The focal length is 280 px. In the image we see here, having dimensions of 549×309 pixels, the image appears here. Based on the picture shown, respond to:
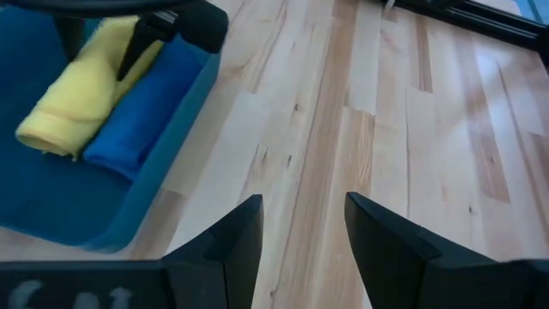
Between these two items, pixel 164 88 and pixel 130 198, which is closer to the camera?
pixel 130 198

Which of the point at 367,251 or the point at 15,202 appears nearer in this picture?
the point at 367,251

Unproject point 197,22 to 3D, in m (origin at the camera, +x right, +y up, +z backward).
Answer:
(-0.064, 0.109, -0.224)

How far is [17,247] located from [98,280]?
0.860ft

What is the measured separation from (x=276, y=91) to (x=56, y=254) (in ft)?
0.903

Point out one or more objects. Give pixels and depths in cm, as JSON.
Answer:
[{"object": "yellow towel", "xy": [73, 102], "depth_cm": 23.8}, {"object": "blue towel", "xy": [136, 112], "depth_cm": 25.4}]

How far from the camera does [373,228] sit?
0.079m

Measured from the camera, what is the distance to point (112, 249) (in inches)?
8.29

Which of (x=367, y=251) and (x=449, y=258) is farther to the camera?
(x=367, y=251)

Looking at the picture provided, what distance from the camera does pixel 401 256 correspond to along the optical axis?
0.066 meters

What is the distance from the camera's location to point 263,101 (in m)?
0.342

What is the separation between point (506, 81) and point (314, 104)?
36.3 cm

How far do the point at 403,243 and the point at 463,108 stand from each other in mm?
433

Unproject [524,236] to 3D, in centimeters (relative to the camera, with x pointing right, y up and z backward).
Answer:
(28.0, -8.9, -31.1)

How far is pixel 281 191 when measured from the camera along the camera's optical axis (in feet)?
0.930

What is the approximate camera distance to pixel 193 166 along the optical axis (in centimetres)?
28.0

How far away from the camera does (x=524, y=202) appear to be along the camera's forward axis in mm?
337

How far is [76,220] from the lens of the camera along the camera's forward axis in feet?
0.767
